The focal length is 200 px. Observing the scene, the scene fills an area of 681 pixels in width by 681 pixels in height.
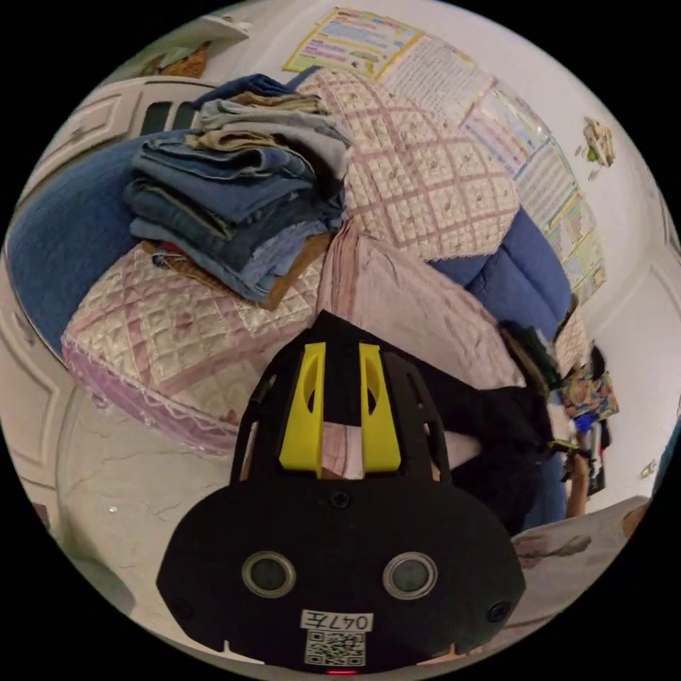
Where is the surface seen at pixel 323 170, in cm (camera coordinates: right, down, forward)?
(-3.6, -31.5, 27.4)

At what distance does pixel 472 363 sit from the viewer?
22.11 inches

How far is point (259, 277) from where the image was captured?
0.30 m

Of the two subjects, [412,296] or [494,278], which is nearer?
[412,296]

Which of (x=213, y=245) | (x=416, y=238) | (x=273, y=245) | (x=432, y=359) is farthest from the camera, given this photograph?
(x=416, y=238)

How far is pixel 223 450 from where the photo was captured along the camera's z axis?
23.1 centimetres

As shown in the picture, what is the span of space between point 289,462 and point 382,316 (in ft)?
1.47

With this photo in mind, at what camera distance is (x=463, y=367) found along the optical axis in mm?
522

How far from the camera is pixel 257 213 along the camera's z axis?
0.23m

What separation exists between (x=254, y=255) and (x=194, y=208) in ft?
0.38

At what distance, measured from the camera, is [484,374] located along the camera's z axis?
56.7cm

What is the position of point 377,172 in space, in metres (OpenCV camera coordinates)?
(0.109, -0.583, 0.510)

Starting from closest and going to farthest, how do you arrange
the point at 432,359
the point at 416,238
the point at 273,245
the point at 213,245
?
1. the point at 213,245
2. the point at 273,245
3. the point at 432,359
4. the point at 416,238

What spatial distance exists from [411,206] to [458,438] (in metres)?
0.72

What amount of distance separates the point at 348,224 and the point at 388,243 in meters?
0.17

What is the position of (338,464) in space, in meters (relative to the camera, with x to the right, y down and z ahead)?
(-0.009, 0.170, 0.261)

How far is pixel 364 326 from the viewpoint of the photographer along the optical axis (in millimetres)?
430

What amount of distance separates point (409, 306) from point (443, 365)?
0.20 metres

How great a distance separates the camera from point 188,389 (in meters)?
0.22

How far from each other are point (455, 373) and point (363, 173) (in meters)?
0.68

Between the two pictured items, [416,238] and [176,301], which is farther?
[416,238]

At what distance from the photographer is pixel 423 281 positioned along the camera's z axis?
67.4 centimetres

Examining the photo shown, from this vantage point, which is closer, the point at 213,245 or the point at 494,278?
the point at 213,245
